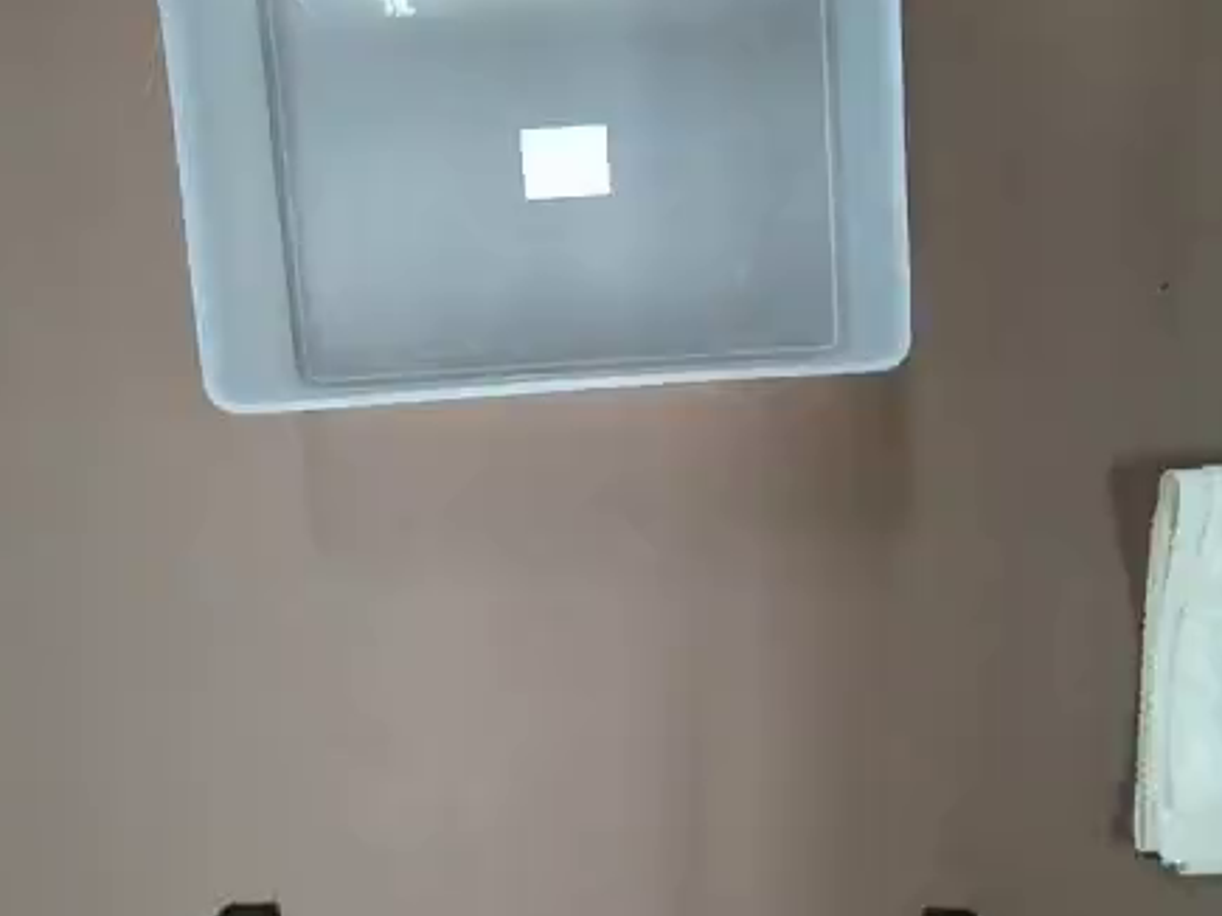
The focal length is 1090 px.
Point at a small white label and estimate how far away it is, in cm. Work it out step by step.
Location: (566, 164)
Edge pixels: (524, 165), (608, 160)
Span in the image = sqrt((608 - 524)^2 + (165 - 160)^2) = 84 px
True span ≈ 4.5 cm
Depth = focal length * true span / span in the image = 1090 * 4.5 / 84 = 58.4 cm
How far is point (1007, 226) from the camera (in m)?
0.58
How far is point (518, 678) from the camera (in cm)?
61.5
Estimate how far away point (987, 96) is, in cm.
57.5
